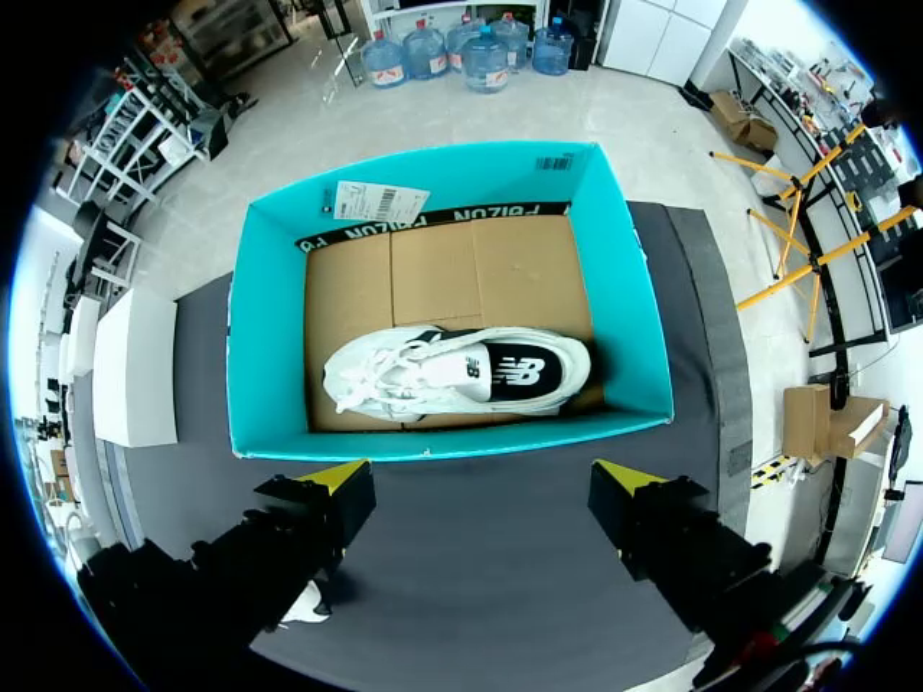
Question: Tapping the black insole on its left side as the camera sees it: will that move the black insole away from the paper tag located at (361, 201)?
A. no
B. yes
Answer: B

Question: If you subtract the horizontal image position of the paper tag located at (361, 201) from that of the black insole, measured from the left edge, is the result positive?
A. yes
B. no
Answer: A

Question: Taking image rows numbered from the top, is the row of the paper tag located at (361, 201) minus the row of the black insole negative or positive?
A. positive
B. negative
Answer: B

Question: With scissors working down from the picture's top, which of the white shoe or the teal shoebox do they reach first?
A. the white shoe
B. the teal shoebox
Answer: B

